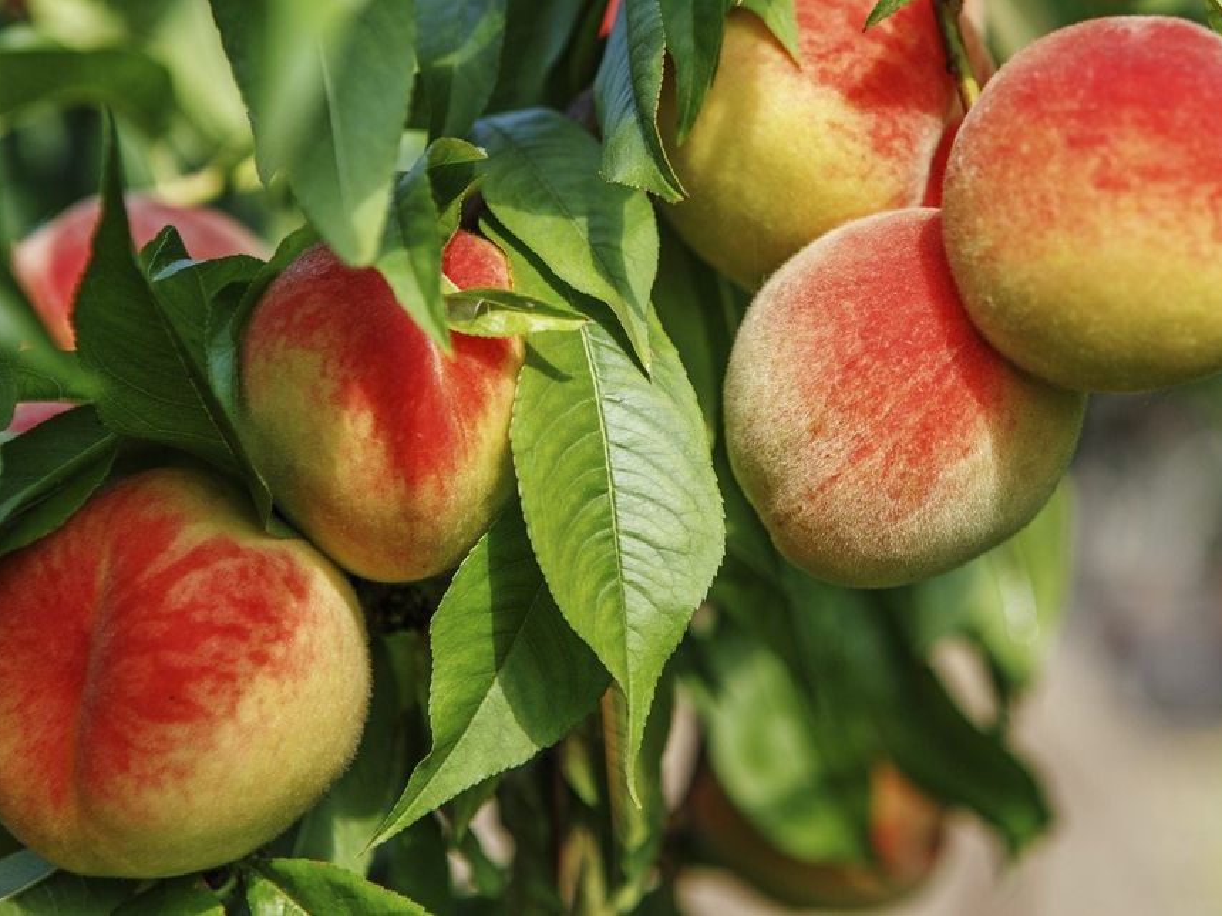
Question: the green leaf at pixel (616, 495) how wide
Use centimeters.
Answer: 3.2 cm

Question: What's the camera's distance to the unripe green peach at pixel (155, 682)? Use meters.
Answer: 0.436 m

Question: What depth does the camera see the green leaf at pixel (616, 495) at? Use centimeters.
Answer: 44.2 cm

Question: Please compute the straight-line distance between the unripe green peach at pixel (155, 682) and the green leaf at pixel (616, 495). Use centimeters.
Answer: 8.1 cm

